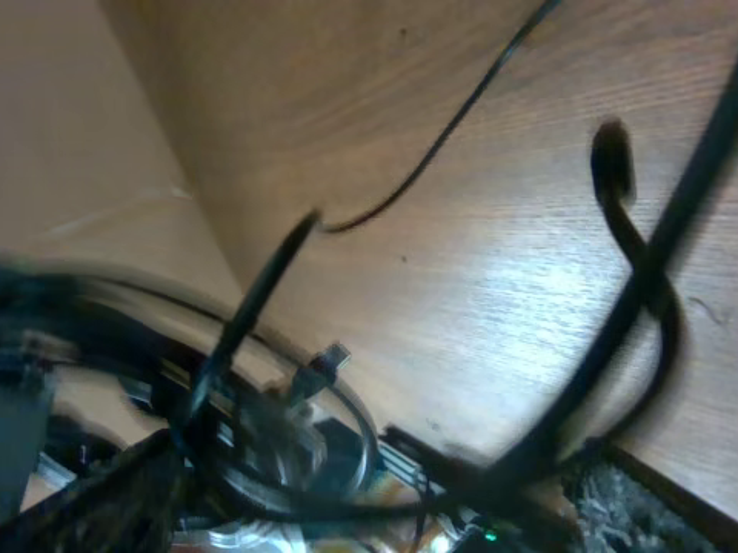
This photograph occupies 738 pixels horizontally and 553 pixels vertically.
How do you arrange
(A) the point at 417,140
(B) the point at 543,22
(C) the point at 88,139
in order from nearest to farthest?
1. (B) the point at 543,22
2. (A) the point at 417,140
3. (C) the point at 88,139

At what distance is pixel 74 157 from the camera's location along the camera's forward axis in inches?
28.20

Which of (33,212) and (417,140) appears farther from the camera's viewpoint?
(33,212)

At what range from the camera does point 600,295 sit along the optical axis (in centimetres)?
23.6

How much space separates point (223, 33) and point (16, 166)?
44.3cm

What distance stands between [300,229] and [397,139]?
0.215m

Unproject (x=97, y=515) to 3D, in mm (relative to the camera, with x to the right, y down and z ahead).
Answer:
(-36, 32, 68)

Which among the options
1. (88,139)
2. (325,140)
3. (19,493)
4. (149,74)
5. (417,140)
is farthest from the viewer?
(88,139)

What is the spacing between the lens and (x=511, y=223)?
262mm

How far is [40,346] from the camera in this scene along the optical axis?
0.390 feet

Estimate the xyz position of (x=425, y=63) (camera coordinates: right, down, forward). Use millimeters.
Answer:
(29, -110, 256)

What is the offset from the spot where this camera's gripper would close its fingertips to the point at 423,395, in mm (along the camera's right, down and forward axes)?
(48, 75, 361)

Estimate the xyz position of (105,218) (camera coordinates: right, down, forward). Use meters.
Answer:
(-0.388, -0.085, 0.745)

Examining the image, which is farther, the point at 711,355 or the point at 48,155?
the point at 48,155

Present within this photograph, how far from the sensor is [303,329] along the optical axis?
0.656 metres

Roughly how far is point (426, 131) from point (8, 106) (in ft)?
2.171

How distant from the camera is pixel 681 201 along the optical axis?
183 mm

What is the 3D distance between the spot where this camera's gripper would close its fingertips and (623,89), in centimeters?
16.3

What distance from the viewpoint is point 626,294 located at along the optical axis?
0.734 ft

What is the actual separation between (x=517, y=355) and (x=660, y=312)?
0.110 m

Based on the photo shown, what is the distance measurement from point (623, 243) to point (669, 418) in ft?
0.313

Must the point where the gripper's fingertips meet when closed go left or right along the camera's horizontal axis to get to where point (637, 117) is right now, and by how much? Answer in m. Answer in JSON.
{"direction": "right", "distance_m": 0.098}

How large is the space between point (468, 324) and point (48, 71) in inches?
27.10

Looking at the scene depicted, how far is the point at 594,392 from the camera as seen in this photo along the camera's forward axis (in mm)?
272

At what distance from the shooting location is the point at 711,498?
0.241m

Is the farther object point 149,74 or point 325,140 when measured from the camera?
point 149,74

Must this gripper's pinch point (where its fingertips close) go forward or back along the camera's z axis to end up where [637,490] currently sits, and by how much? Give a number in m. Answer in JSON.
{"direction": "back", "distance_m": 0.023}
